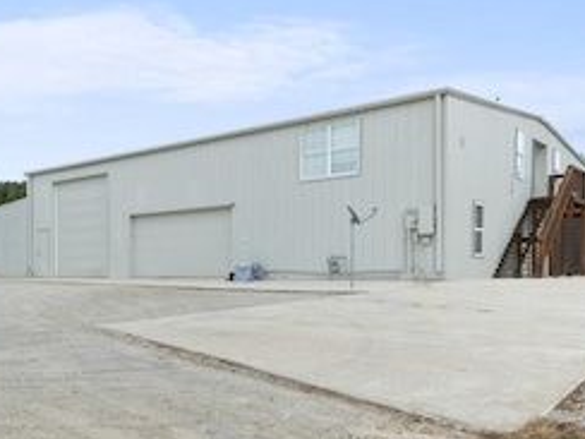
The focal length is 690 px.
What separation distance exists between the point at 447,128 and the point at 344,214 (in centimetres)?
344

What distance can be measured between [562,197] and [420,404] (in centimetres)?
1898

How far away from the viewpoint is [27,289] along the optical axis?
55.5ft

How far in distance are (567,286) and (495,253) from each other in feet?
16.0

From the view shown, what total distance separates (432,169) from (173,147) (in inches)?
352

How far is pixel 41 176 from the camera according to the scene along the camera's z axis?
27920 mm

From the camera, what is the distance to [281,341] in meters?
8.81

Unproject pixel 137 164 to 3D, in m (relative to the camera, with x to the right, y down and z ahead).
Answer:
(-5.69, -2.01, 24.72)

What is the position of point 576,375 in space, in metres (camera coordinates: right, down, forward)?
(2.80, 1.65, 7.97)

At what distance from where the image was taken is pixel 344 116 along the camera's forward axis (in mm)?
20368

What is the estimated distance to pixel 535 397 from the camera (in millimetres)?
6986

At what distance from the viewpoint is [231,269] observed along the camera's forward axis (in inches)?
881

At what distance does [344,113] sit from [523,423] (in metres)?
14.9

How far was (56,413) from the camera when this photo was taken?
16.9ft

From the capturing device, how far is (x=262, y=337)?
9100 millimetres

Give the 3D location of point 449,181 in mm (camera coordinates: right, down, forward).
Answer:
(3661, -884, 18868)

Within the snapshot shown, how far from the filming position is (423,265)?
18.9 m
